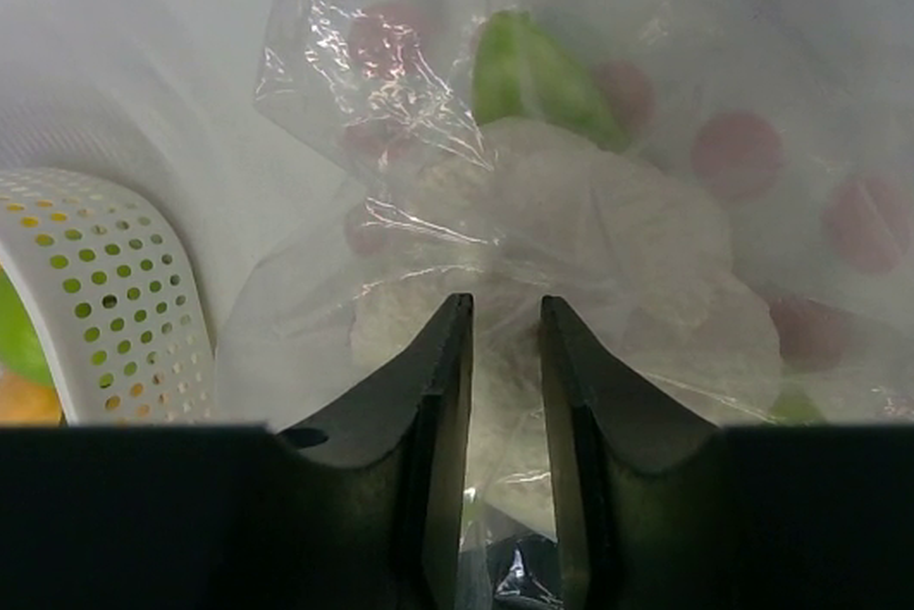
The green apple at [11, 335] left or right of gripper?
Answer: left
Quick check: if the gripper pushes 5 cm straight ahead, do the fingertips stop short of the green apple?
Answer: yes
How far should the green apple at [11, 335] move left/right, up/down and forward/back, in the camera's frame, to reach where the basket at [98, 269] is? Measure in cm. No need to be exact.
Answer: 5 cm to the right, 3 cm up and 1 cm back
